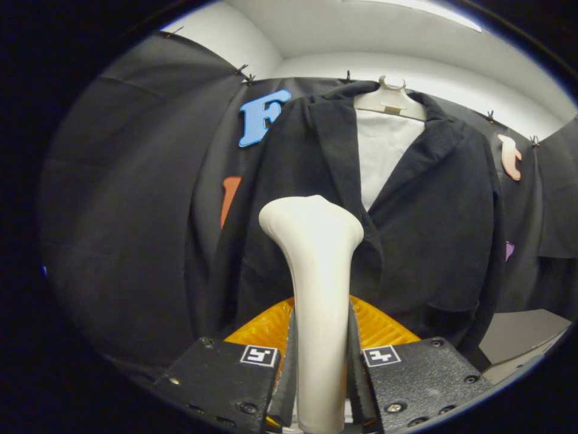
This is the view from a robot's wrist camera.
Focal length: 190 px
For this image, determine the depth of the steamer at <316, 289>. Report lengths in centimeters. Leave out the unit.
11.0
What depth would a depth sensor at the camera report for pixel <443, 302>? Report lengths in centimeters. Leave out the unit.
15.8
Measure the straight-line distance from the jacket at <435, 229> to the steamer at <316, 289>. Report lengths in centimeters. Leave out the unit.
17.8
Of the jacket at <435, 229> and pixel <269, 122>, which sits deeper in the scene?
pixel <269, 122>
